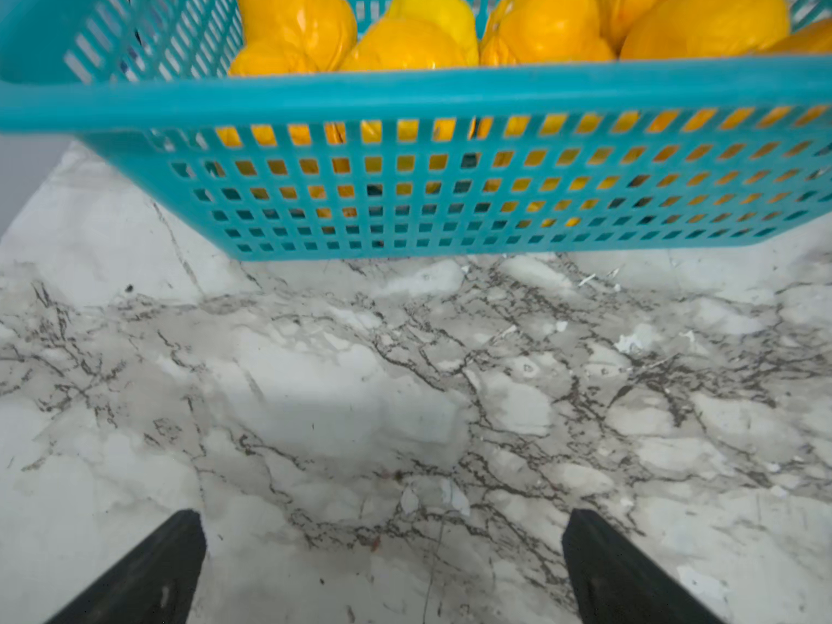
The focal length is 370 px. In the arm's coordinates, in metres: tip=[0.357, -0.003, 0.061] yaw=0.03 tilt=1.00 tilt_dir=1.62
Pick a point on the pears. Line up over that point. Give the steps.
Pears: at (295, 23)
Going straight down, the gripper lands at: (379, 533)
Offset right in the picture ≈ -0.043 m
Offset up in the picture ≈ 0.220 m
Picture right, in the arm's axes = (cos(yaw), sin(yaw)) = (cos(0.03), sin(0.03)) = (1.000, 0.030)
Picture up, in the arm's axes = (-sin(yaw), cos(yaw)) = (-0.030, 1.000)
Move = offset right × picture right + offset up × picture up = -0.043 × (1.000, 0.030) + 0.220 × (-0.030, 1.000) = (-0.050, 0.219) m
Goal = tip + move = (0.357, -0.003) + (-0.050, 0.219) = (0.307, 0.216) m
Length of the move = √((-0.050)² + 0.219²) = 0.225 m
Lined up before the move (within 0.02 m)? 0.225 ≥ 0.02, so no
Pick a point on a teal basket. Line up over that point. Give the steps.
Teal basket: at (414, 91)
Going straight down, the gripper lands at: (379, 533)
Offset right in the picture ≈ 0.011 m
Offset up in the picture ≈ 0.084 m
Picture right, in the arm's axes = (cos(yaw), sin(yaw)) = (cos(0.03), sin(0.03)) = (1.000, 0.030)
Picture up, in the arm's axes = (-sin(yaw), cos(yaw)) = (-0.030, 1.000)
Move = offset right × picture right + offset up × picture up = 0.011 × (1.000, 0.030) + 0.084 × (-0.030, 1.000) = (0.008, 0.084) m
Goal = tip + move = (0.357, -0.003) + (0.008, 0.084) = (0.365, 0.081) m
Length of the move = √(0.008² + 0.084²) = 0.084 m
Lined up before the move (within 0.02 m)? 0.084 ≥ 0.02, so no
